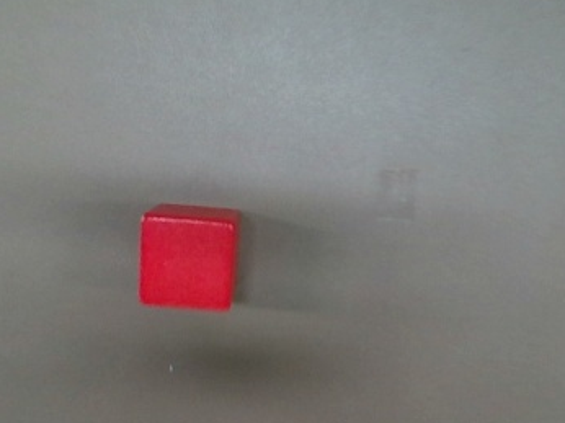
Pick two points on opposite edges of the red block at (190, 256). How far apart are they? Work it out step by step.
True span ≈ 5.1 cm
Edge pixels: (140, 253), (235, 260)
Apparent span = √((235 − 140)² + (260 − 253)²) = 95 px
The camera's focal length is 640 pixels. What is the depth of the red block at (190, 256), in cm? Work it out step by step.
Depth = focal length × true span / apparent span = 640 × 5.1 / 95 = 34.4 cm
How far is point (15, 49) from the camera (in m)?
0.356
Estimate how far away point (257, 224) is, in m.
0.377
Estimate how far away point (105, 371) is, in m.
0.402
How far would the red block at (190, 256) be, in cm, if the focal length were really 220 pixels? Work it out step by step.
Depth = focal length × true span / apparent span = 220 × 5.1 / 95 = 11.8 cm
